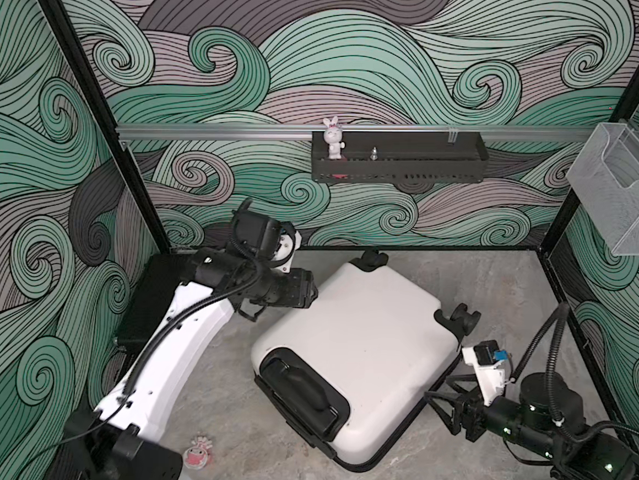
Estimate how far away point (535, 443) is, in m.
0.553
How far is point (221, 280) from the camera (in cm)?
49.8
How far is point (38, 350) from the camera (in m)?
0.759
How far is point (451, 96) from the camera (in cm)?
92.5
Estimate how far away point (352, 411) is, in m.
0.694
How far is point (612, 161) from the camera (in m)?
0.948
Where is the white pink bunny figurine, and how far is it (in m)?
(332, 133), 0.901 m
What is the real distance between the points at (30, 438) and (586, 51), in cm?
134.0
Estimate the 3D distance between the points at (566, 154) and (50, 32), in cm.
119.1
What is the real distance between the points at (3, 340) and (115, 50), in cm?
61.8
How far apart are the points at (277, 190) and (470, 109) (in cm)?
53.5
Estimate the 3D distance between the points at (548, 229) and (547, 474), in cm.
71.6
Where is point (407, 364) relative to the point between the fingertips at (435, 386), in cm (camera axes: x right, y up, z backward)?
-4.0, 2.8, -4.5
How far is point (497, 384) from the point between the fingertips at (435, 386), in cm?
11.7
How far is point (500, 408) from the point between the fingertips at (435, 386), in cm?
12.4
